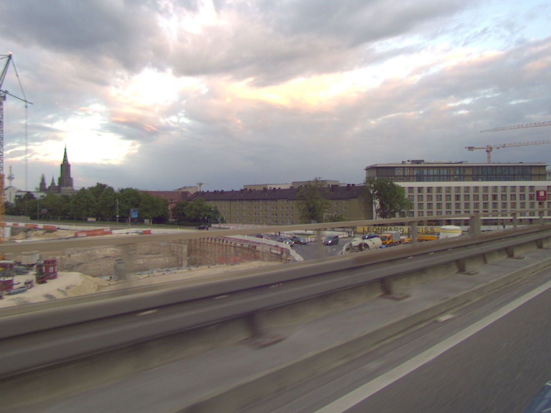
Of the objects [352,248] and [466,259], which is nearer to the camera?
[466,259]

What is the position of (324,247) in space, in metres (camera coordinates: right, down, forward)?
(9.88, 7.98, 79.97)

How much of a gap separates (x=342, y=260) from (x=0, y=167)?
58291 millimetres

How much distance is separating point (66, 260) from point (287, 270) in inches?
1827

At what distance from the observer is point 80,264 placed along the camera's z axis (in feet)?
254

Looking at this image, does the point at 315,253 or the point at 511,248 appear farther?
the point at 315,253

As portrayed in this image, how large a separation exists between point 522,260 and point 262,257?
217 ft

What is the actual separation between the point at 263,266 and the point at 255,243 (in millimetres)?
13978

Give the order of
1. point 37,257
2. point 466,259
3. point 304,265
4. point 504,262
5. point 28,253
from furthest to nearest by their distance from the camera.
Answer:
point 37,257
point 28,253
point 304,265
point 504,262
point 466,259

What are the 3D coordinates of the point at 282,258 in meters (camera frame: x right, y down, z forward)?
(1.04, 8.82, 67.95)

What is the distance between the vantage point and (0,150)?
61.0m

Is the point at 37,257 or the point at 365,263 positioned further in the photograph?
the point at 37,257

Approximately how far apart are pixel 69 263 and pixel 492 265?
8350 cm

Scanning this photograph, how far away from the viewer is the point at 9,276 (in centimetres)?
4521

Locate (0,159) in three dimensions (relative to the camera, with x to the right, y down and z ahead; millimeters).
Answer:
(-45375, -7482, 60523)

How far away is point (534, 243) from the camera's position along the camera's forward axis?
10281mm

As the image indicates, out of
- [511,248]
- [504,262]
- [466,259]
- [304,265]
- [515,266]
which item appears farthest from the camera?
[304,265]

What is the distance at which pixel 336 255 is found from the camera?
70.1 meters

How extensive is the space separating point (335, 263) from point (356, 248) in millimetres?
18675

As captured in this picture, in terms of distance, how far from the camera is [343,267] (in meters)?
57.1

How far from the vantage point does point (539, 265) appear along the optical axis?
8072 mm

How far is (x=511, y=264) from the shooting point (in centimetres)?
767

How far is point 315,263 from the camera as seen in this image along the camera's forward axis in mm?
59647
